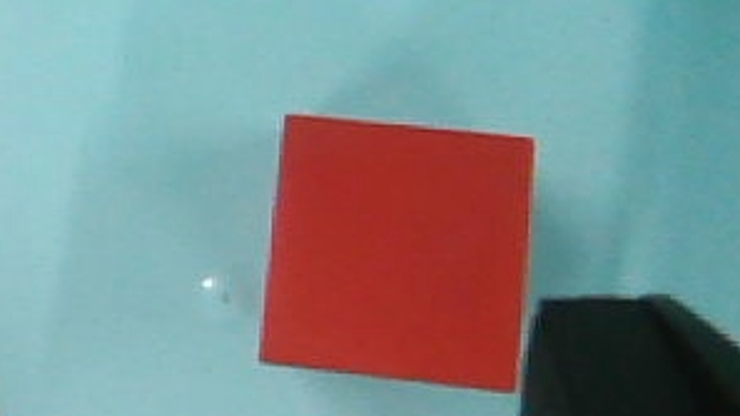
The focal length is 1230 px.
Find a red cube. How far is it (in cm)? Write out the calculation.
Pixel: (399, 232)
Edges: (271, 239), (527, 265)
Size in the image = √((527 − 271)² + (265 − 239)²) = 257 px
Actual size ≈ 3.5 cm
Distance from the camera = focal length × actual size / size in the image = 1230 × 3.5 / 257 = 16.8 cm
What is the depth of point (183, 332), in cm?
21.2
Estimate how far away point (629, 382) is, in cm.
9.6
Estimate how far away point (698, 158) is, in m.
0.21
